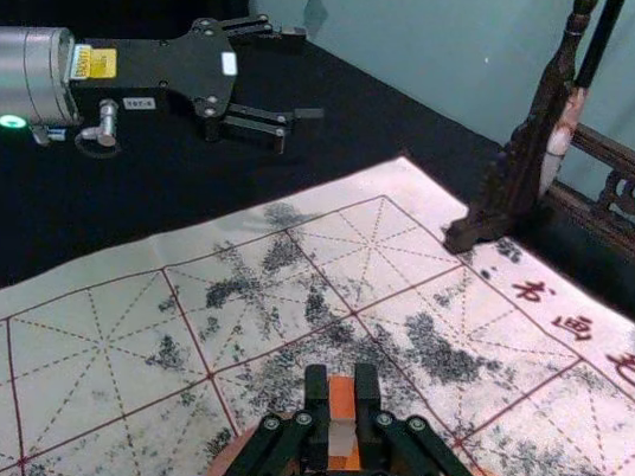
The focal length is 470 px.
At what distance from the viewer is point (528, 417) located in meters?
0.25

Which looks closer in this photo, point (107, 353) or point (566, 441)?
point (566, 441)

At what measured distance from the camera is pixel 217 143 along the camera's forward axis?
475 millimetres

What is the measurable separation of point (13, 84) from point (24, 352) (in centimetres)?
15.5

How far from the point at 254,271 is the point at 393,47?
381 millimetres

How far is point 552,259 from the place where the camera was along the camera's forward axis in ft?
1.14

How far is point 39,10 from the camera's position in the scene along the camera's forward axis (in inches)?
28.19

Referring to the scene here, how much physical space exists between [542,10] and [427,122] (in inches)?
6.12

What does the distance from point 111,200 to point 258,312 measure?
0.595 feet

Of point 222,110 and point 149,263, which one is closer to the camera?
point 222,110

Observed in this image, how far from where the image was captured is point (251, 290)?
32.1 centimetres

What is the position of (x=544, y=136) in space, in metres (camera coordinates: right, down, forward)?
(0.147, -0.066, 0.299)

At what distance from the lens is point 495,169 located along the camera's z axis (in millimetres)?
320

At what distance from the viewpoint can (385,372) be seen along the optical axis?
0.899ft

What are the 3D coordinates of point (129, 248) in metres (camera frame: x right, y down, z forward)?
(-0.141, 0.008, 0.351)

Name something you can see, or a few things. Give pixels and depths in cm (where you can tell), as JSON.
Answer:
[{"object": "block", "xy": [344, 435], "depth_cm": 16.0}, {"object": "dish", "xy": [224, 463]}]

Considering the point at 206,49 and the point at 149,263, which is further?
the point at 149,263

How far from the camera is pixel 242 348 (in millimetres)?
285
